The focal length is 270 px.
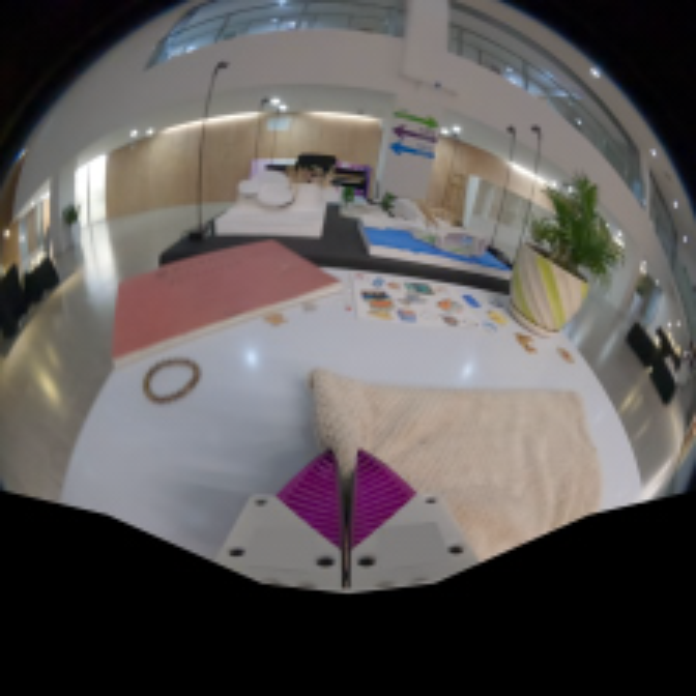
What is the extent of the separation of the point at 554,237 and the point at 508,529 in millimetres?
489

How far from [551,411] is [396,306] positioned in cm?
29.0

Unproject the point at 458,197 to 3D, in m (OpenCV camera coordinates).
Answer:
(2.323, -3.165, 4.779)

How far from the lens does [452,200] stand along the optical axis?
4829 mm

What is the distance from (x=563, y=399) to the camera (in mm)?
281

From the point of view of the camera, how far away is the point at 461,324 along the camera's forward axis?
427mm

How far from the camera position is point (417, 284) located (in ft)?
1.710

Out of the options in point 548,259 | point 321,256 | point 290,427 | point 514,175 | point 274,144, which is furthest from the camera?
point 514,175

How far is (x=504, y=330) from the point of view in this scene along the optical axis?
0.438 metres

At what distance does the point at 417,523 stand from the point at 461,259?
29.20 inches

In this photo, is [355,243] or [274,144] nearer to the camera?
[355,243]

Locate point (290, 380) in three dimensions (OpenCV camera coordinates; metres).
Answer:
(-0.062, 0.036, 0.286)

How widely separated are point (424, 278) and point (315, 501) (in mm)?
640

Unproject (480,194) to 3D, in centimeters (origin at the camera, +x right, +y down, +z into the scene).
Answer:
(276.5, -320.9, 455.1)

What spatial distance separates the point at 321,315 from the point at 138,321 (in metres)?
0.282

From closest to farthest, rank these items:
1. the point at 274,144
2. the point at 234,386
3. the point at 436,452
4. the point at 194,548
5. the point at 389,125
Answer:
1. the point at 194,548
2. the point at 436,452
3. the point at 234,386
4. the point at 389,125
5. the point at 274,144

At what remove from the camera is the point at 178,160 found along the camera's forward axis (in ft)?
11.795

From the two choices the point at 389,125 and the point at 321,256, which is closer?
the point at 321,256

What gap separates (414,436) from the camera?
0.231 m

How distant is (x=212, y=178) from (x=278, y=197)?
5.069 metres

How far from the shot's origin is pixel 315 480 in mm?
118

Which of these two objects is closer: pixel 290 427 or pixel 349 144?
pixel 290 427

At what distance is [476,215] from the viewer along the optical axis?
4848 mm
